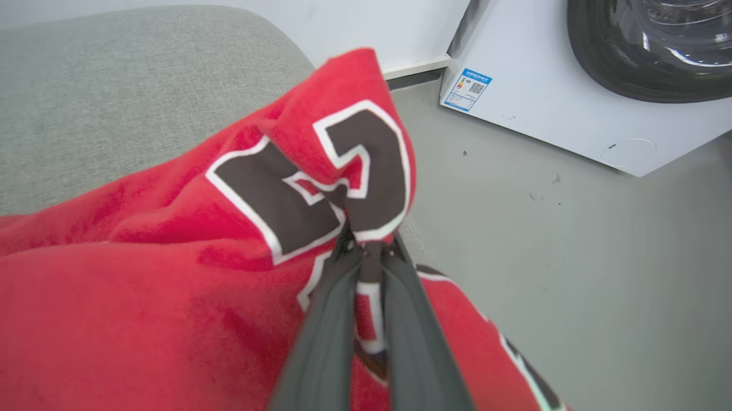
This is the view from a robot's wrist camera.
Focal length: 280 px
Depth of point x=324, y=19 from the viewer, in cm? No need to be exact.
51 cm
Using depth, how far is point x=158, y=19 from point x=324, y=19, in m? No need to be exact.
0.36 m
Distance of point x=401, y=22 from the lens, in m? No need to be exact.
0.60 m
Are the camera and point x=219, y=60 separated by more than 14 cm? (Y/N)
Y
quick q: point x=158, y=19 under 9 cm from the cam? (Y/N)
N
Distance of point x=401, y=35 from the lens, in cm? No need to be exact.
63 cm
